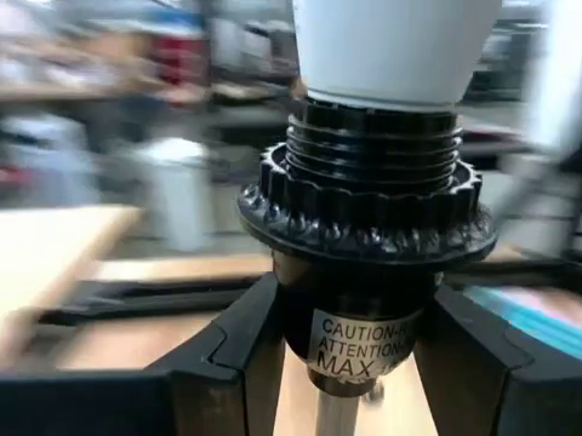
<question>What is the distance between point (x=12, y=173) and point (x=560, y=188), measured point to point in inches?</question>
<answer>120 in.</answer>
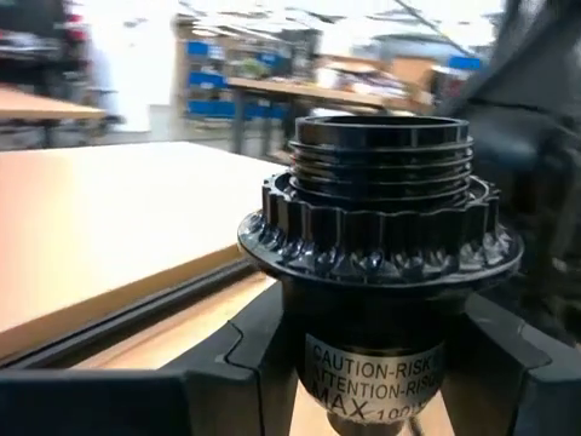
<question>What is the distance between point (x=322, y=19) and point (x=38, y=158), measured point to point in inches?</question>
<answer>97 in.</answer>
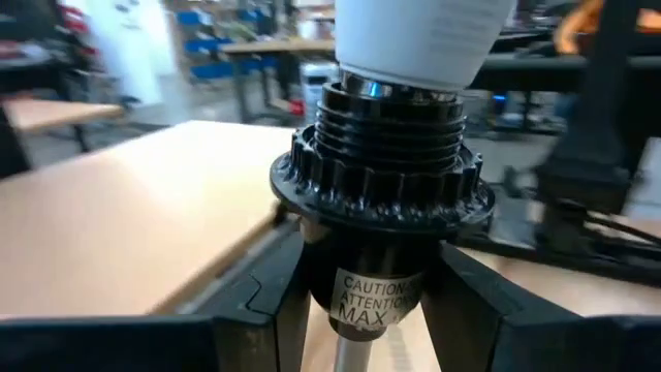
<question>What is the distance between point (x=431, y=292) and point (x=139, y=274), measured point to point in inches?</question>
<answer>19 in.</answer>
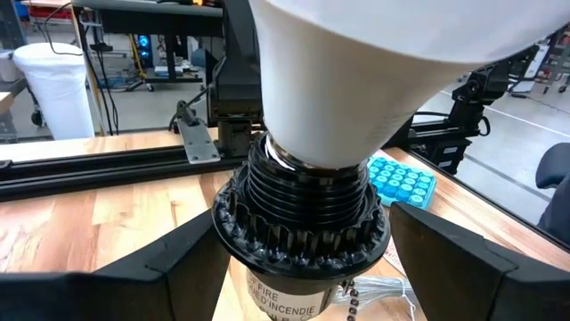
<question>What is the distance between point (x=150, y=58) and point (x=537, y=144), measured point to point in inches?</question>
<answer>172 in.</answer>
